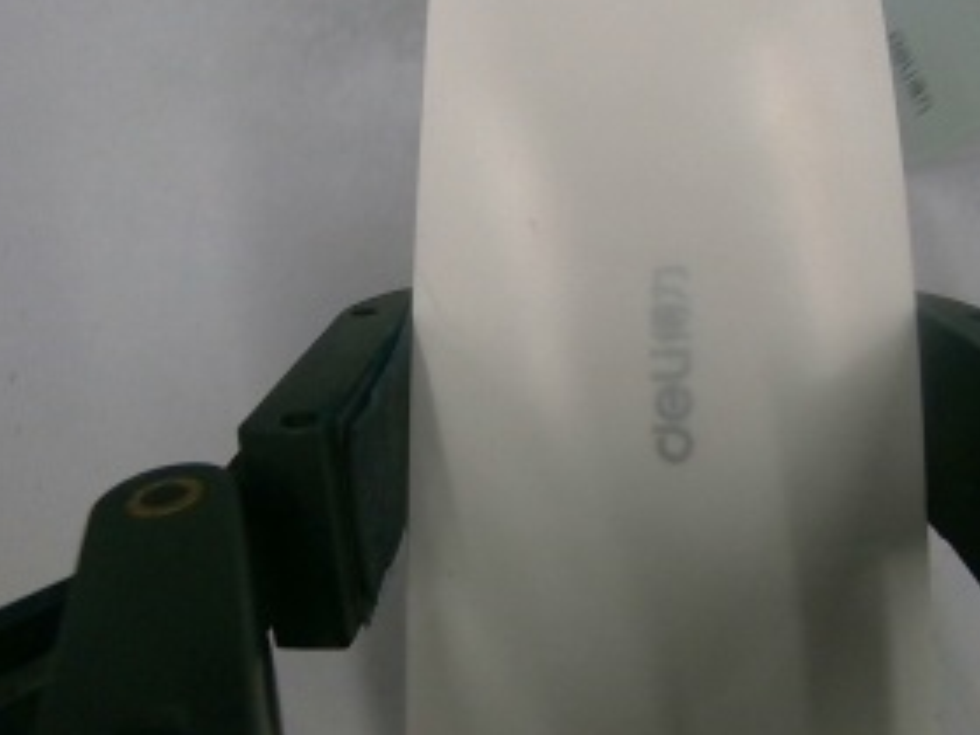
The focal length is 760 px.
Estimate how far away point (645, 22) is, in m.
0.091
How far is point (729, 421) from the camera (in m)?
0.087
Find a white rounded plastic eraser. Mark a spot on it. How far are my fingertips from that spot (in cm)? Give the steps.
Where the fingertips would meet: pixel (660, 365), depth ≈ 11.2 cm
White rounded plastic eraser: pixel (670, 523), depth ≈ 8.6 cm
Ahead = object depth - fingertip depth = 8.6 - 11.2 = -2.6 cm
Right of the fingertips ≈ -0.1 cm
Down from the fingertips ≈ 1.6 cm
Distance = √(ahead² + right² + down²) = √((-2.6)² + (-0.1)² + 1.6²) = 3.1 cm
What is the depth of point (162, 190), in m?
0.153
